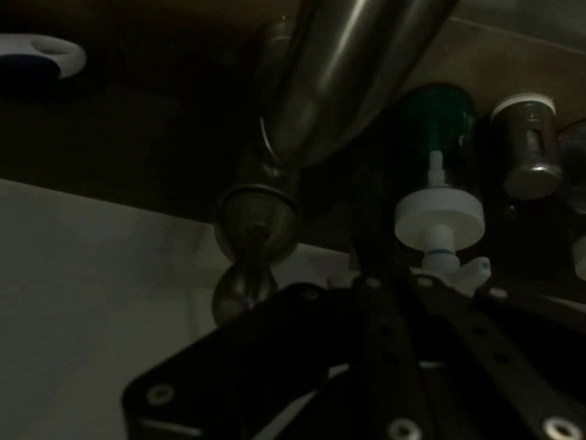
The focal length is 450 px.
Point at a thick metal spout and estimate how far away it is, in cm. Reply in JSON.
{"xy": [361, 40], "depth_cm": 10.8}
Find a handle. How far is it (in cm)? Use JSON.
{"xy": [30, 57], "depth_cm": 31.3}
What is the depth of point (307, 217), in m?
0.367
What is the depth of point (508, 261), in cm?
37.9
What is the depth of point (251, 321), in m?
0.109
